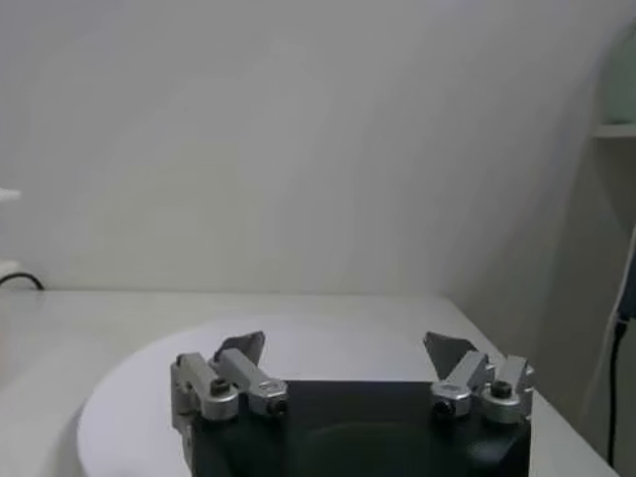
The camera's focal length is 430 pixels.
The photo places point (242, 147) at a depth of 63.6 centimeters.
Along the camera's viewing axis, point (517, 122) is 65.8 centimeters out.
The camera is separated from point (43, 259) by 65.8 centimeters.
The Euclidean distance from point (207, 237) to point (242, 147) measures 15.0 centimeters.
Point (207, 237) lies at roughly 66.4 centimeters from the camera.
Along the camera's viewing axis, point (288, 245) is 67.6 centimeters out.
Point (118, 193) lies at roughly 64.1 centimeters from the camera.
The camera sees point (605, 130) at a depth of 65.8 centimeters.
